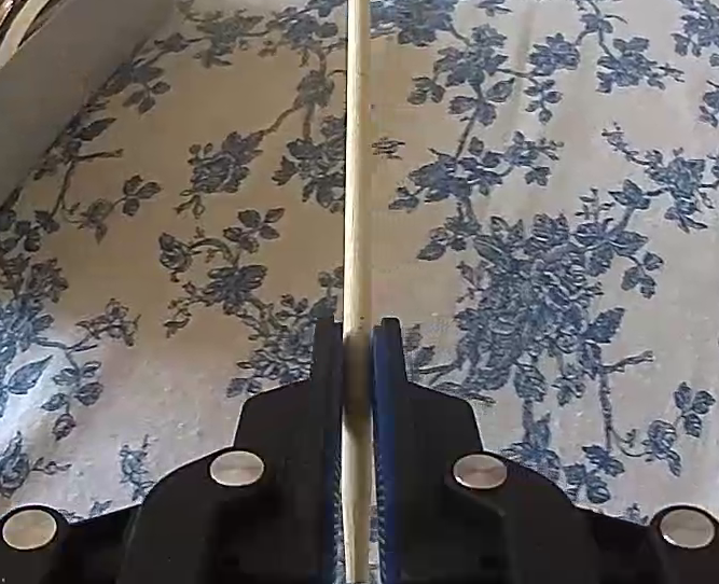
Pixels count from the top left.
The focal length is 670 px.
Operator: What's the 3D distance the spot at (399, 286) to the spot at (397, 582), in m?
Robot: roughly 0.175 m
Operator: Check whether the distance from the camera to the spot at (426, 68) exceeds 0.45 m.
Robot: No.
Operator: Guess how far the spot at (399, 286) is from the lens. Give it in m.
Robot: 0.244 m or so.
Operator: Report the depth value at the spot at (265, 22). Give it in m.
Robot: Roughly 0.319 m from the viewpoint.
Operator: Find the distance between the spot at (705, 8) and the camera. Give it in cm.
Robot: About 33.8 cm from the camera.
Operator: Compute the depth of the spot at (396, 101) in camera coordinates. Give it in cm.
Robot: Looks like 29.1 cm.
